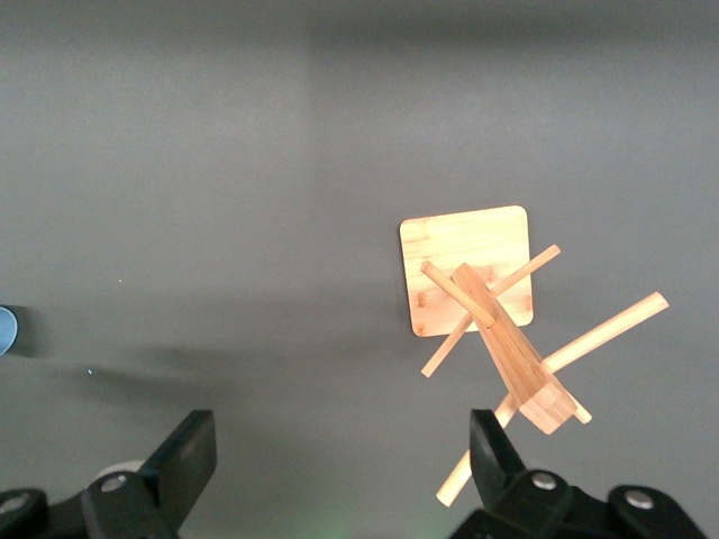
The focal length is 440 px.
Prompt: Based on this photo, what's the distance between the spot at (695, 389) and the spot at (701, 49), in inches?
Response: About 17.2 inches

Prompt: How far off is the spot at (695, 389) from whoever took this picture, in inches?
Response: About 23.4 inches

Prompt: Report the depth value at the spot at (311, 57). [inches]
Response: About 21.1 inches

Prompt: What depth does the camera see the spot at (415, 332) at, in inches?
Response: About 23.4 inches

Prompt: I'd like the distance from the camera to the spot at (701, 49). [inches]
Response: About 19.9 inches

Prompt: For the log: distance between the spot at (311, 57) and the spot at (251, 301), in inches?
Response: About 13.0 inches

